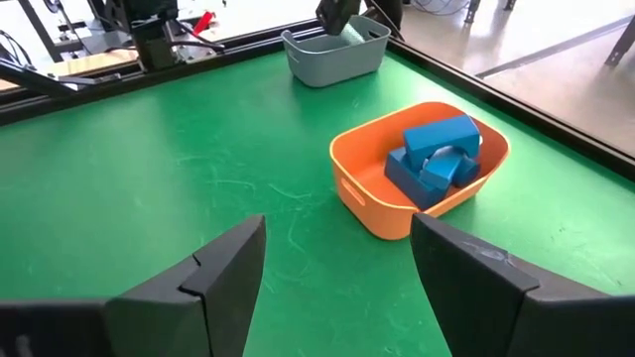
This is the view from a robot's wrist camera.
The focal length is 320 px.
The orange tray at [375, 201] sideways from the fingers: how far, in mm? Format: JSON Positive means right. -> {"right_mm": 34}
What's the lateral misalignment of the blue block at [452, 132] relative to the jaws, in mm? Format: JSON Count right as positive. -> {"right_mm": 108}
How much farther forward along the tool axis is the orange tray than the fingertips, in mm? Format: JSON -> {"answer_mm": 126}
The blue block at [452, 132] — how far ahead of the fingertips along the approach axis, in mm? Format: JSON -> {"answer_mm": 179}
